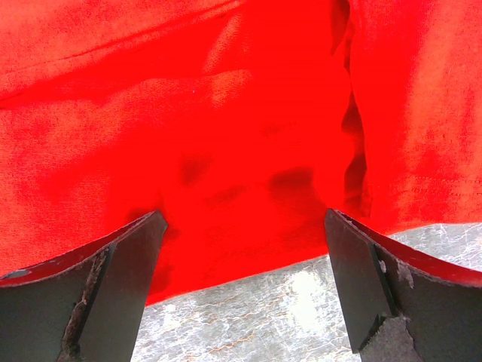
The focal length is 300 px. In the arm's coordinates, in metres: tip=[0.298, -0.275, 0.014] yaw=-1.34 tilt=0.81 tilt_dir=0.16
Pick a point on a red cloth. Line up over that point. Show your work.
Red cloth: pixel (239, 117)
Spot straight below the gripper: (241, 218)
Error right in the picture ≈ 0.000 m
Error up in the picture ≈ 0.050 m
Picture right, in the arm's axes = (cos(yaw), sin(yaw)) = (cos(-1.34), sin(-1.34)) = (0.229, -0.973)
Picture up, in the arm's axes = (-sin(yaw), cos(yaw)) = (0.973, 0.229)
Move = error right × picture right + error up × picture up = 0.000 × (0.229, -0.973) + 0.050 × (0.973, 0.229) = (0.049, 0.011) m
New position = tip + move = (0.298, -0.275) + (0.049, 0.011) = (0.347, -0.264) m
Length of the move = √(0.049² + 0.011²) = 0.050 m
Lined up before the move (within 0.02 m)? 0.050 ≥ 0.02, so no
